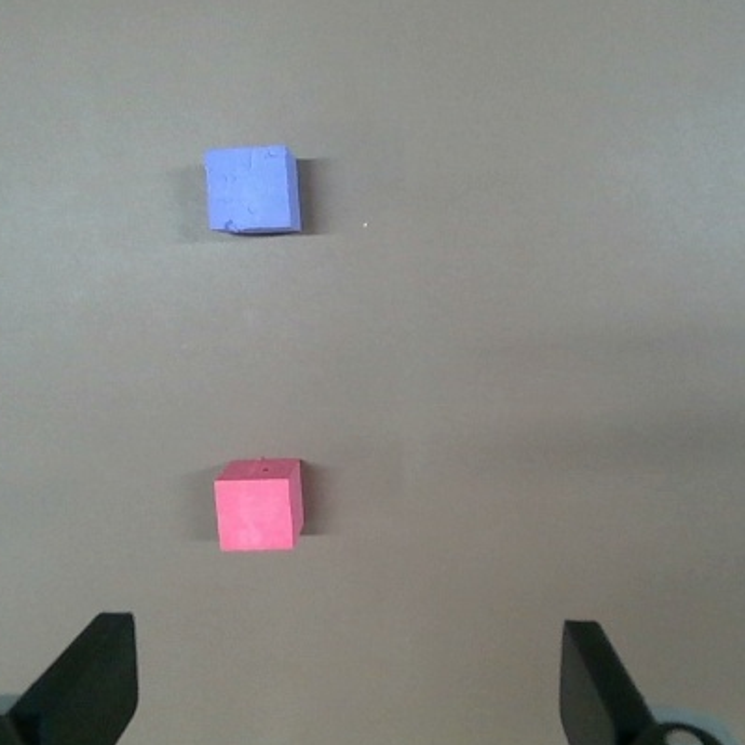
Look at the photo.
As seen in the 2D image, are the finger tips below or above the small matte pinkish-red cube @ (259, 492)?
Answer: Below
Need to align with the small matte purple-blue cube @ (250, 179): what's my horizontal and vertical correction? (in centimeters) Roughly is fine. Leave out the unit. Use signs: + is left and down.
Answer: [10, -18]
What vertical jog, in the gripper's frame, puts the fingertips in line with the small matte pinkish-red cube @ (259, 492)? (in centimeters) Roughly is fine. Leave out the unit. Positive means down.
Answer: 6
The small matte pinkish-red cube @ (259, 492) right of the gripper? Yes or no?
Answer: No
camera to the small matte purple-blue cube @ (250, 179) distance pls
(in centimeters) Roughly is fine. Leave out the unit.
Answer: 53
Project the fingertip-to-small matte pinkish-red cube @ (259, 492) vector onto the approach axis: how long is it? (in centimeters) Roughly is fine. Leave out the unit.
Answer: 40
